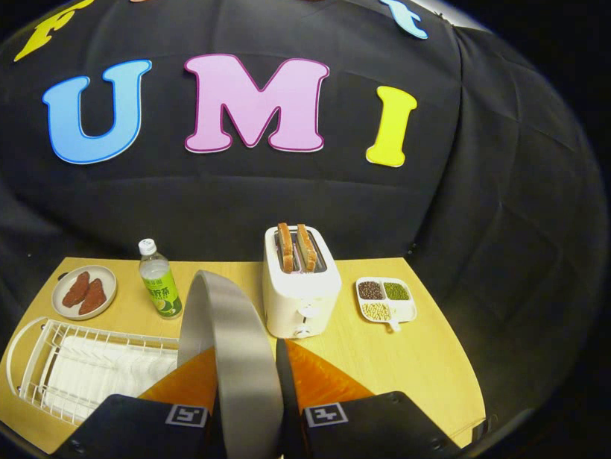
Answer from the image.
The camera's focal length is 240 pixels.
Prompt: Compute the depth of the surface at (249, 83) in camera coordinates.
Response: 454 mm

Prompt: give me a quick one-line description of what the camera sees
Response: A gripper is over a wooden table with a toaster, a bottle, a plate of food, a rack and a divided dish, with colourful letters on a black cloth behind.

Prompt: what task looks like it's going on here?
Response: Probably making toast or preparing food

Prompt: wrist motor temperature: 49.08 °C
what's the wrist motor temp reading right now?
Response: The wrist motor temperature reads 49.08 °C.

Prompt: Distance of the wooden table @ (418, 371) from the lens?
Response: 377 mm

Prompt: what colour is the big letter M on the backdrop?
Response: Pink-purple

